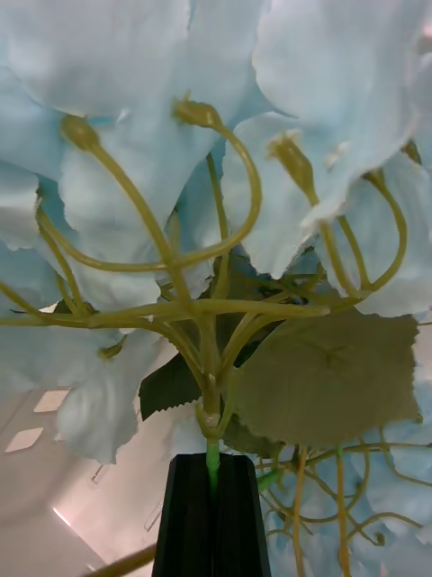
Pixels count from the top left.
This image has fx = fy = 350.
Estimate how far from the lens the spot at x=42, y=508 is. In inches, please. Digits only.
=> 9.4
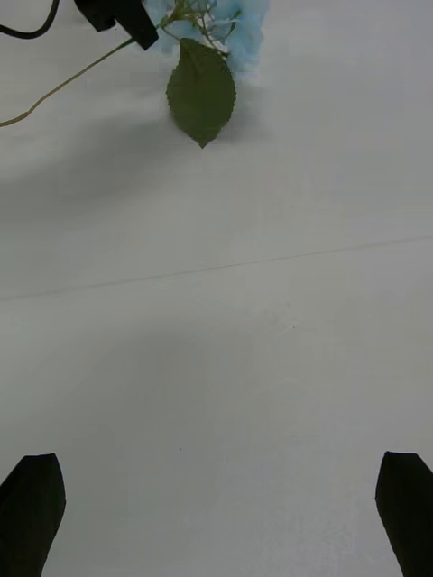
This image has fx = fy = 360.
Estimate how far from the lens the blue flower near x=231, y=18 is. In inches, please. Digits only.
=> 15.2
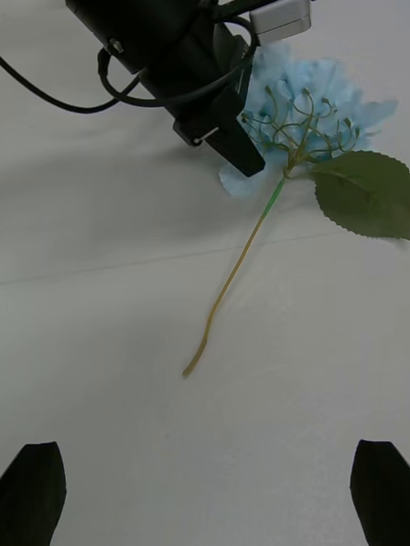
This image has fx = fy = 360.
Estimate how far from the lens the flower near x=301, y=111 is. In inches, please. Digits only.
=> 13.2
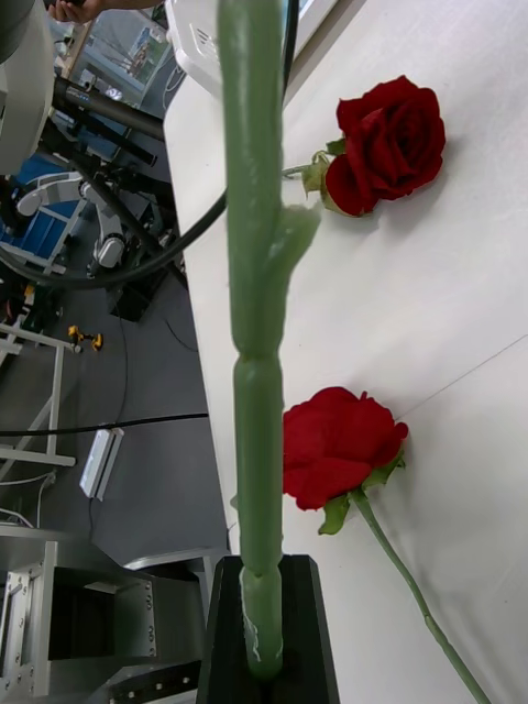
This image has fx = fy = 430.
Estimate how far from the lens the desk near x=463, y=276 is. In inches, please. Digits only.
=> 11.2
